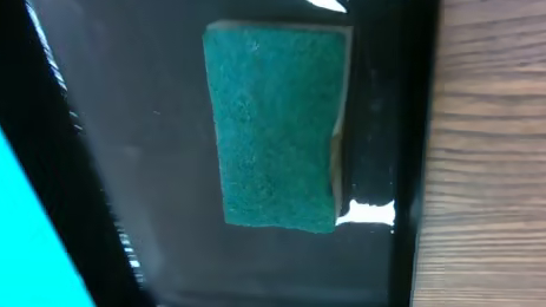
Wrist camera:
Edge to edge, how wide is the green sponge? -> Around 53 mm
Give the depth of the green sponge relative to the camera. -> Around 146 mm
